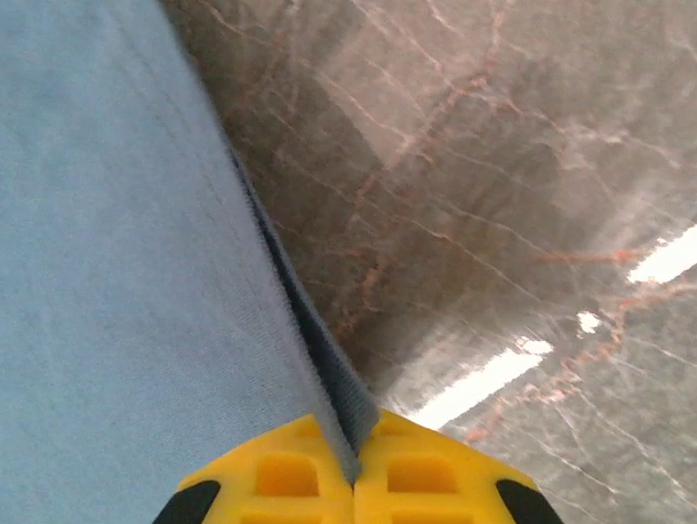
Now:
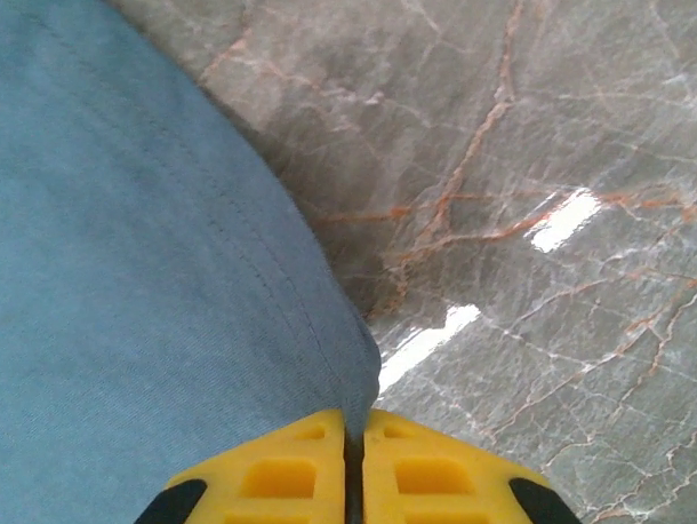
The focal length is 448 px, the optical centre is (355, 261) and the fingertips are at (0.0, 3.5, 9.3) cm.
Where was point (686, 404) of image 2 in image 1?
out of view
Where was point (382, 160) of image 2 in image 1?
[615, 201]
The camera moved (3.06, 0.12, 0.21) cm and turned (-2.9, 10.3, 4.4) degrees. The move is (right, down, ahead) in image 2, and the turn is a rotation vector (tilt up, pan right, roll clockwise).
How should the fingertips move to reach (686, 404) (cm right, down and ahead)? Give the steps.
In image 1: out of view, so can't triangulate
Depth ≈ 11.7 cm
Right of the camera = (x − centre x) × depth ÷ focal length = (686 − 355) × 11.7 ÷ 448 = 8.6 cm
Down from the camera = (y − centre y) × depth ÷ focal length = (404 − 261) × 11.7 ÷ 448 = 3.7 cm
Offset = (right, down, depth) − fingertips = (8.6, 3.7, 11.7) − (0.0, 3.5, 9.3) = (8.6, 0.2, 2.4) cm
Between the fingers? no
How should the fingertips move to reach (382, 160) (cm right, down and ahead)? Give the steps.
In image 1: (615, 201)
Lens distortion: small
Without the rotation = (615, 201) rotated by (2.9, -10.3, -4.4) degrees = (513, 168)
Shift in x = 513 − 382 = 131 px
Pixels from centre = 513 − 355 = 158 px
Depth = (focal length × move right − pixels from centre × move ahead) ÷ shift = (448 × 3.06 − 158 × 0.21) ÷ 131 = (1370.88 − 33.18) ÷ 131 = 1337.7 ÷ 131 = 10.2 cm
Right of the camera = (x − centre x) × depth ÷ focal length = (382 − 355) × 10.2 ÷ 448 = 0.6 cm
Down from the camera = (y − centre y) × depth ÷ focal length = (160 − 261) × 10.2 ÷ 448 = -2.3 cm
Offset = (right, down, depth) − fingertips = (0.6, -2.3, 10.2) − (0.0, 3.5, 9.3) = (0.6, -5.8, 0.9) cm
Between the fingers? no
